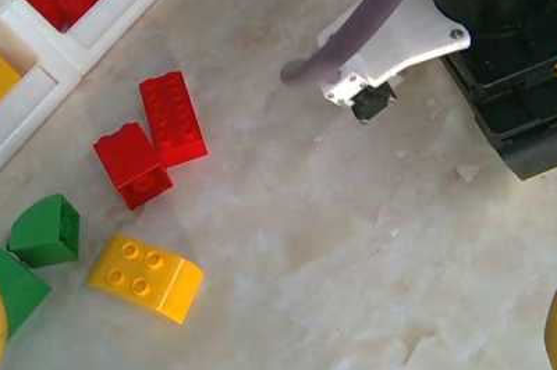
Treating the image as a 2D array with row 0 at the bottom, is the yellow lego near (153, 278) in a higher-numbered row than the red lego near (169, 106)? No
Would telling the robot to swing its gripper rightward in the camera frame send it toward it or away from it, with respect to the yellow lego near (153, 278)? Away from it
